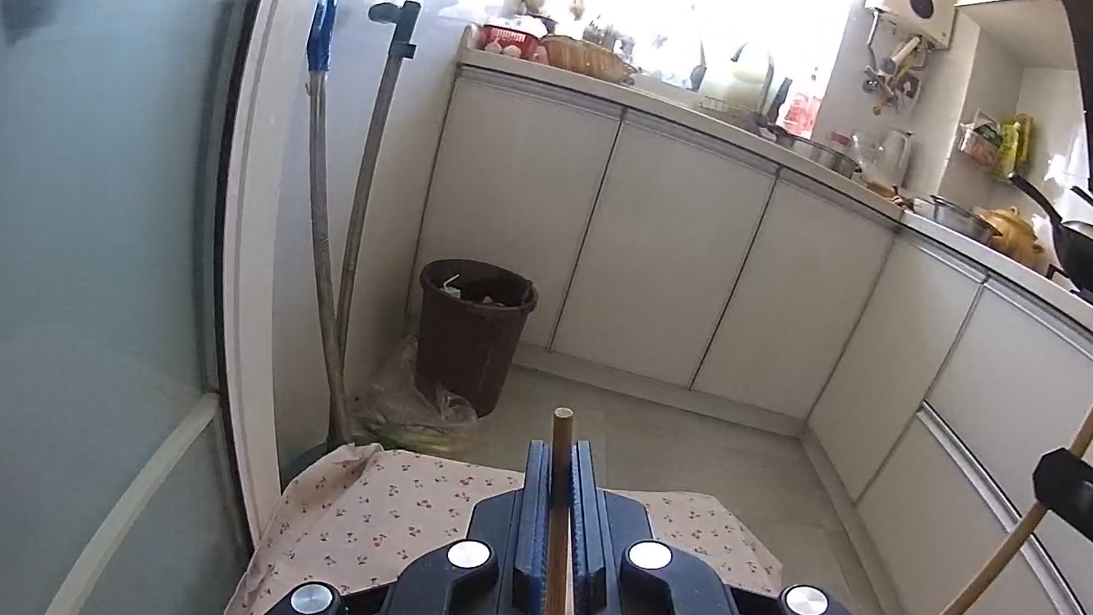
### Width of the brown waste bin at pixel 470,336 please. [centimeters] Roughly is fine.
21

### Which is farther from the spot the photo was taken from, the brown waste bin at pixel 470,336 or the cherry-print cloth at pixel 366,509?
brown waste bin

